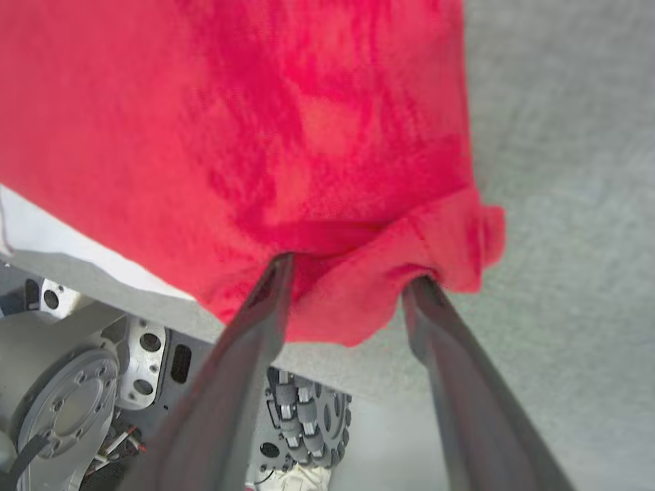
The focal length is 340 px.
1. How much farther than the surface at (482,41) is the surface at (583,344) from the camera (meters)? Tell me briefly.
The range offset of the surface at (583,344) beyond the surface at (482,41) is 0.021 m.
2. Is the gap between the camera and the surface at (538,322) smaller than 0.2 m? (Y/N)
Y
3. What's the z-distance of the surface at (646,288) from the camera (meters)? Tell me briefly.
From the viewpoint of this photo, the surface at (646,288) is 0.102 m away.
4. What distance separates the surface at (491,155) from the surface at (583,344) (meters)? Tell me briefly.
Straight-line distance, the surface at (491,155) to the surface at (583,344): 0.074 m.
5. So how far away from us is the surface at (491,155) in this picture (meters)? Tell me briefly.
The depth of the surface at (491,155) is 0.100 m.
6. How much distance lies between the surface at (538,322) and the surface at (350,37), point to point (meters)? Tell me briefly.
The distance separating the surface at (538,322) and the surface at (350,37) is roughly 0.109 m.
